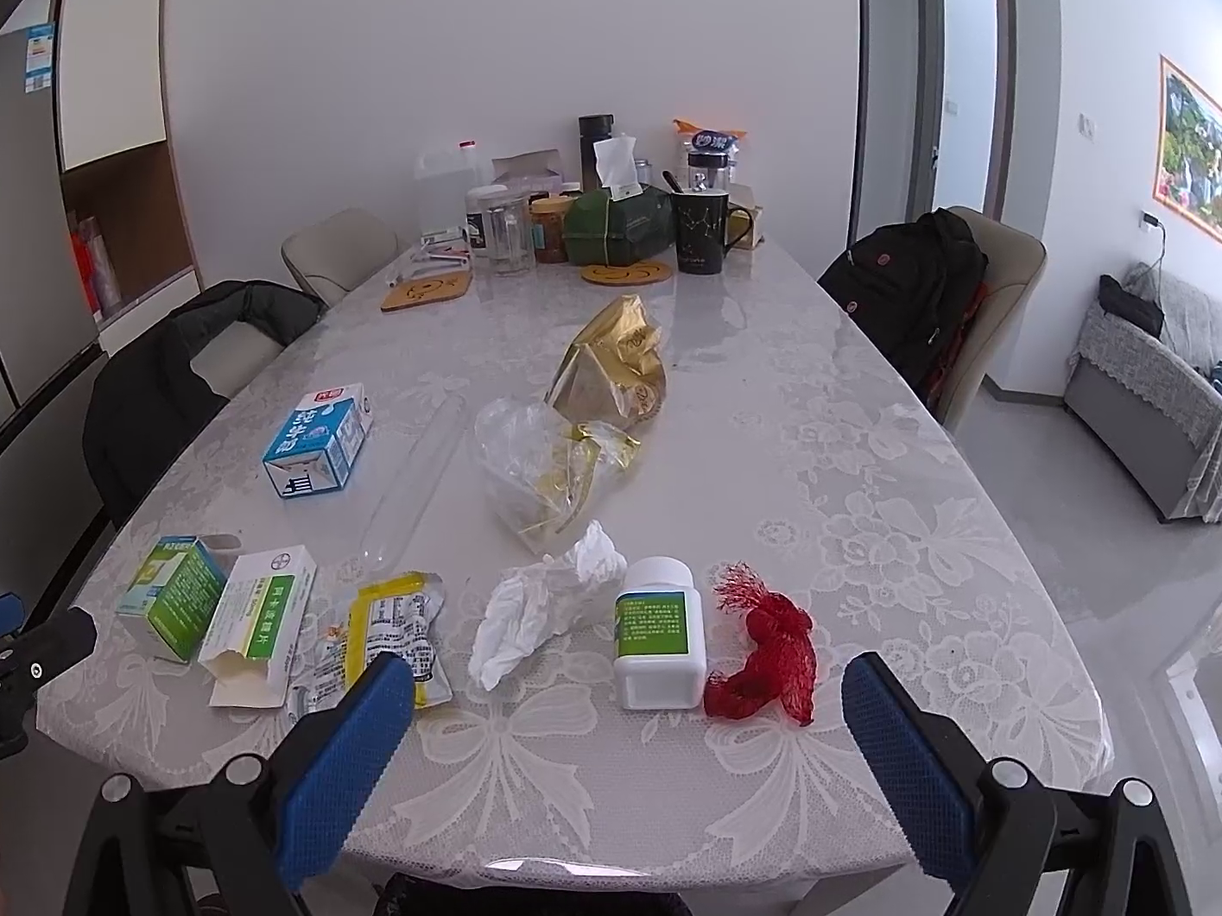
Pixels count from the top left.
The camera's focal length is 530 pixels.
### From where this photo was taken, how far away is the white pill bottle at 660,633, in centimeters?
22.8 centimeters

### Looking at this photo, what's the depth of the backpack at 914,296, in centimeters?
82.1 centimeters

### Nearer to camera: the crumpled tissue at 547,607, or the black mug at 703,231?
The crumpled tissue

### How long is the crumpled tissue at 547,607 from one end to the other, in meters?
0.091 meters

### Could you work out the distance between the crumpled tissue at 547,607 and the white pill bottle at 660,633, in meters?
0.069 meters

